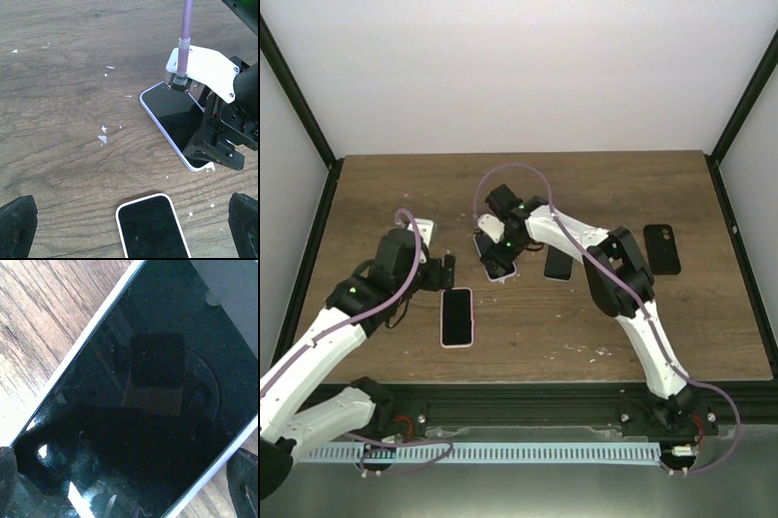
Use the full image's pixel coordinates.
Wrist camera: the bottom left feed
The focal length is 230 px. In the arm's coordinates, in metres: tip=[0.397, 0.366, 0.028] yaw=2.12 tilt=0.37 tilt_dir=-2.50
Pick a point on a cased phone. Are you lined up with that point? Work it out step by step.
Cased phone: at (165, 357)
Spot straight below the gripper: (122, 459)
Gap right in the picture ≈ 0.019 m
Gap up in the picture ≈ 0.044 m
Picture right, in the arm's axes = (cos(yaw), sin(yaw)) = (cos(2.12), sin(2.12)) = (-0.522, 0.853)
Picture up, in the arm's axes = (-sin(yaw), cos(yaw)) = (-0.853, -0.522)
Move = gap right * picture right + gap up * picture up = 0.019 * (-0.522, 0.853) + 0.044 * (-0.853, -0.522) = (-0.047, -0.007) m
New position = tip + move = (0.397, 0.366) + (-0.047, -0.007) = (0.350, 0.359) m
Distance to move = sqrt((-0.047)^2 + (-0.007)^2) = 0.048 m
Lined up (within 0.02 m)? 0.048 >= 0.02, so no
